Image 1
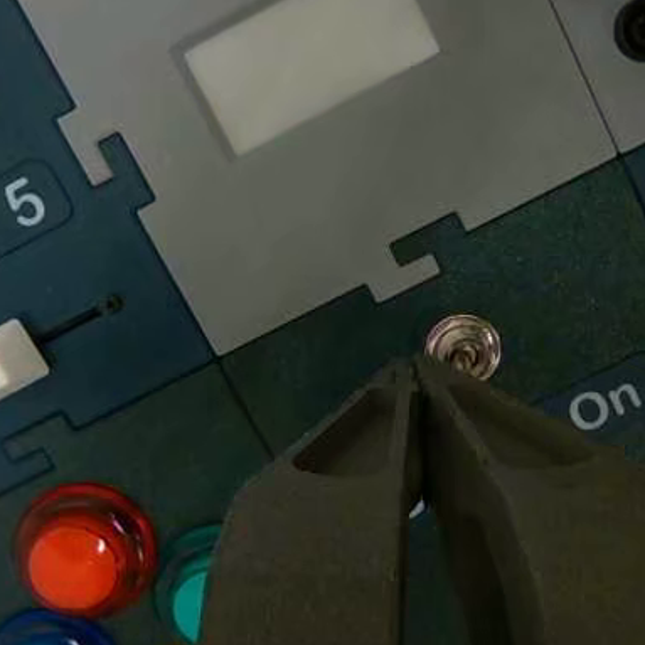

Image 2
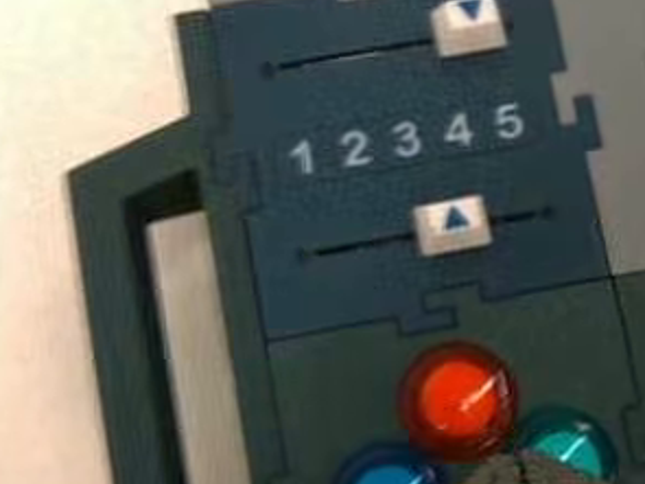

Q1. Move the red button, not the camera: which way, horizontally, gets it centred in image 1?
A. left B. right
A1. B

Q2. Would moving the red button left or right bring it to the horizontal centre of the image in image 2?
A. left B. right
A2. A

